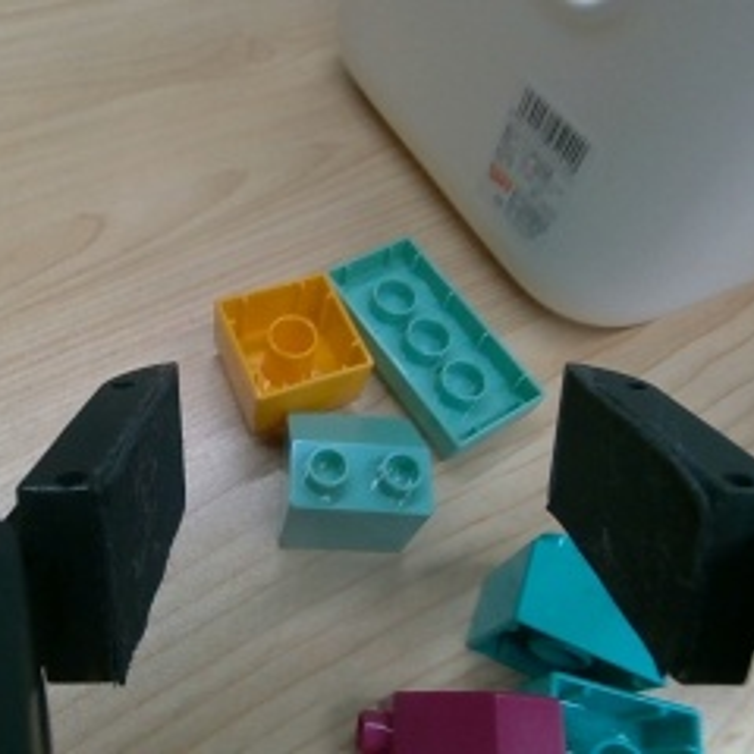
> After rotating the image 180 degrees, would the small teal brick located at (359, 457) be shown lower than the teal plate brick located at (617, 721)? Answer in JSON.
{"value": "yes"}
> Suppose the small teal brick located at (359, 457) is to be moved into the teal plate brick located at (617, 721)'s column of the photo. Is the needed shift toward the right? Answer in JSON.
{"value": "yes"}
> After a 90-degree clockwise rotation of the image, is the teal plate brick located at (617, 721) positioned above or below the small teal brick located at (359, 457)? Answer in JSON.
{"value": "below"}
